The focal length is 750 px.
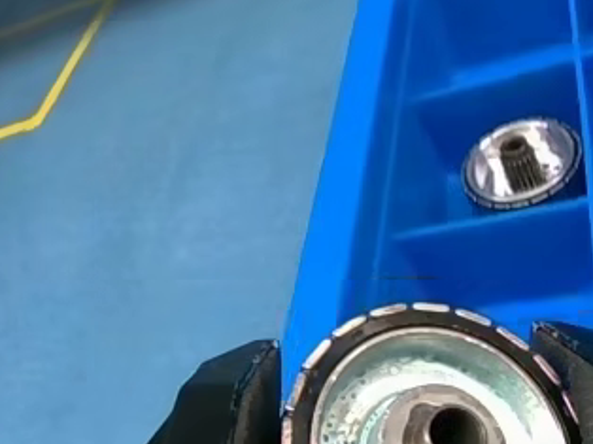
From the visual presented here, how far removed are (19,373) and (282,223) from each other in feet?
0.459

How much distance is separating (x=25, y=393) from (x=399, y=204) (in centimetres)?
20.7

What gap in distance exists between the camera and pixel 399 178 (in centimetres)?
22.0

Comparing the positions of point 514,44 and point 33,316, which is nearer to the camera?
point 514,44

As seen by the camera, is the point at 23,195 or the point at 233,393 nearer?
the point at 233,393

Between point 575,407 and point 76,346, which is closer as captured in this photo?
point 575,407

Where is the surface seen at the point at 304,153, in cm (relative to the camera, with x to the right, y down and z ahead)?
(0.5, -3.2, 35.4)

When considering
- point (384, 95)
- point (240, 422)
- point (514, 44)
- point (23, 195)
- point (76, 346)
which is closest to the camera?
point (240, 422)

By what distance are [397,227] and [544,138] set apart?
0.056 m

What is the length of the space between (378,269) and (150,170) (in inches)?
9.70

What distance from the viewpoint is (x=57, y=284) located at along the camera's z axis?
383 millimetres

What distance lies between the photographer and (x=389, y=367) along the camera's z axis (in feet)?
0.303

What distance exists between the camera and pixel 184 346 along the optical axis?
0.303 metres

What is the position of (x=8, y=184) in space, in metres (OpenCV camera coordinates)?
(-0.185, -0.024, 0.494)

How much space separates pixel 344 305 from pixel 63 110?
0.408 meters

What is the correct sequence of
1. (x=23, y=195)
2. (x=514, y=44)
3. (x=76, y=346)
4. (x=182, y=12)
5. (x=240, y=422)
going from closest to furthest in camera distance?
(x=240, y=422) → (x=514, y=44) → (x=76, y=346) → (x=23, y=195) → (x=182, y=12)

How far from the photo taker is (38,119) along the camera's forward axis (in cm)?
54.1

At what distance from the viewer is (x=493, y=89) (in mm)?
236

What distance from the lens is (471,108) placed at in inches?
9.52

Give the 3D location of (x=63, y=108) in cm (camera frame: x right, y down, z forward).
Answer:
(-16.1, -7.8, 53.3)

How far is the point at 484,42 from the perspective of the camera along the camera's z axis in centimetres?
28.2

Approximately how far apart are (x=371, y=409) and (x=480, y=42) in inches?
8.76

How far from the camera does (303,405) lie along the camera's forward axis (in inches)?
3.48
